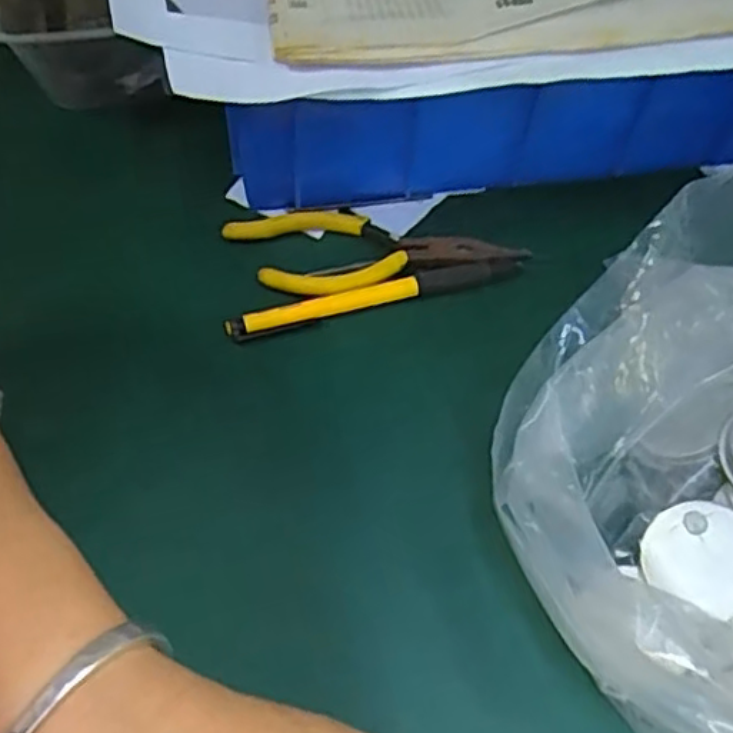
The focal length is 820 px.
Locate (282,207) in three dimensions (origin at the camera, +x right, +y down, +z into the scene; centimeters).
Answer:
(-4.2, -7.9, 40.5)

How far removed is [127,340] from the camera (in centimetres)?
35.6

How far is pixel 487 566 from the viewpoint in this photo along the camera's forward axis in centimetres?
32.3

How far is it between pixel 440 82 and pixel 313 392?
0.14 meters

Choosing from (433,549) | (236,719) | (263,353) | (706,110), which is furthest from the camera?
(706,110)

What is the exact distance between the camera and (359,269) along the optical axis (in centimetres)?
38.6

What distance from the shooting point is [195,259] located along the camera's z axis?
39.3cm

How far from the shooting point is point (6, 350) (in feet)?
1.16

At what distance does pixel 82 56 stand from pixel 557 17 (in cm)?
22.8

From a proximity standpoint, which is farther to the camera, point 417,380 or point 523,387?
point 417,380

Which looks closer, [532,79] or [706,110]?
[532,79]

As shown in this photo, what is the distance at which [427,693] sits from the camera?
300mm

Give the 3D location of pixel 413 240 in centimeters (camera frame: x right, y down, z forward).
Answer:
(2.3, -6.1, 39.6)

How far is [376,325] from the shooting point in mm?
376

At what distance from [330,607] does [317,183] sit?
0.662ft

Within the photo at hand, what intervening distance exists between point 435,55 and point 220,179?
0.13 metres

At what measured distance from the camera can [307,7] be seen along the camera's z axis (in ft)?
1.13

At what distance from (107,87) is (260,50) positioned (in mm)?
139

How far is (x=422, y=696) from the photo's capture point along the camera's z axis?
11.80 inches

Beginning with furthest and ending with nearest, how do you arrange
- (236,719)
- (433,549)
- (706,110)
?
1. (706,110)
2. (433,549)
3. (236,719)

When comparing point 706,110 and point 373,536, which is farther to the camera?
point 706,110

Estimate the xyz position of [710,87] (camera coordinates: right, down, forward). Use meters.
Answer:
(0.164, -0.133, 0.397)

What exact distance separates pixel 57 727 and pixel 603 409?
8.43 inches
